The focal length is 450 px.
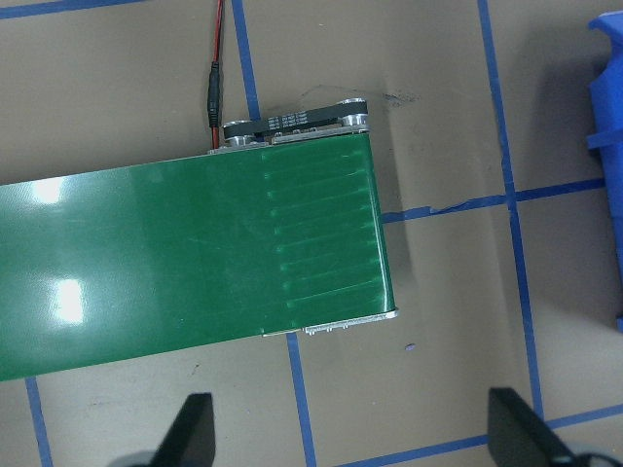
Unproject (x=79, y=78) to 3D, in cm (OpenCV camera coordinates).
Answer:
(-21.7, -13.9, 40.8)

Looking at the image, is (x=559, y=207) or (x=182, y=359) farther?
(x=559, y=207)

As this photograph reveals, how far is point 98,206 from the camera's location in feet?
1.156

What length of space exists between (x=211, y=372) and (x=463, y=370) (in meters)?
0.250

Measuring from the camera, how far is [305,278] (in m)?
0.367

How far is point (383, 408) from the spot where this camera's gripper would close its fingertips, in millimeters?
315

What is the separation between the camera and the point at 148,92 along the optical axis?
0.414 m

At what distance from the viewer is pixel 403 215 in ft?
1.448

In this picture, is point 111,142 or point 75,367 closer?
point 75,367

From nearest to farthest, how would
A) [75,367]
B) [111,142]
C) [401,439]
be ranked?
[75,367], [111,142], [401,439]

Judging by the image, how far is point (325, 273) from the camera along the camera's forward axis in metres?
0.368

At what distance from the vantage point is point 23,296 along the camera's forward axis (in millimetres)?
349

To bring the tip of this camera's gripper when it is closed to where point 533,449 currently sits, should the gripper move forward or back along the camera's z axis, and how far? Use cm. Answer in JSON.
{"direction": "back", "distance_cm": 4.6}

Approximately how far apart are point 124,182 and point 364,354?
0.887 feet

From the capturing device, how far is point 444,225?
44.6cm

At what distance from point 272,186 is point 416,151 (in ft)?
0.523

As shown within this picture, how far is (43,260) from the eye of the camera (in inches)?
13.78

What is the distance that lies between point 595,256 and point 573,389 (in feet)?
0.460

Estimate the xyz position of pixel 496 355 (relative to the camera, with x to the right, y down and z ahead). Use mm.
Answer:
(182, 127, 456)

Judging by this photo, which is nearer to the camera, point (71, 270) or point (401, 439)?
point (71, 270)

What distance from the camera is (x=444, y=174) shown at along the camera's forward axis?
0.444 m

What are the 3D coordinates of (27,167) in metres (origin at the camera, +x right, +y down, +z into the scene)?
(-0.263, -0.057, 0.407)

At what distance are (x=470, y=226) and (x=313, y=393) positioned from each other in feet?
0.743

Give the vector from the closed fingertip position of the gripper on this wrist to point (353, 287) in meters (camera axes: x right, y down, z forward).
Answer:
(0.019, -0.013, 0.210)

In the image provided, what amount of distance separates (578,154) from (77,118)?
487 millimetres

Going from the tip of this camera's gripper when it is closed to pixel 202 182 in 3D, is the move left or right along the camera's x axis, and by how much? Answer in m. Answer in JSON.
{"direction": "left", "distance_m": 0.102}

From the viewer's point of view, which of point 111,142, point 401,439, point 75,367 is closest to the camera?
point 75,367
